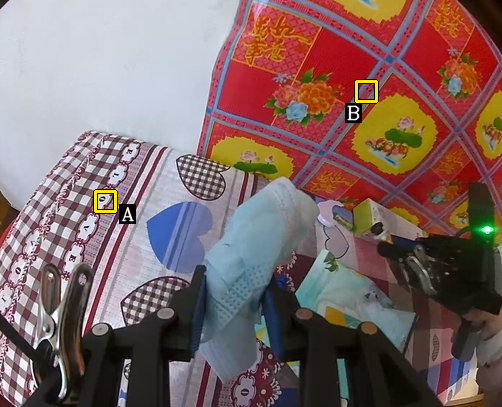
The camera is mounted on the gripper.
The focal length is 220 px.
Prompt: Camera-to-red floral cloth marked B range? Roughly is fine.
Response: ~18cm

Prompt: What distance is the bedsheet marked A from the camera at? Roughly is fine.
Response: ~21cm

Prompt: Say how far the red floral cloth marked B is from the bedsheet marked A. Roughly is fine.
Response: ~31cm

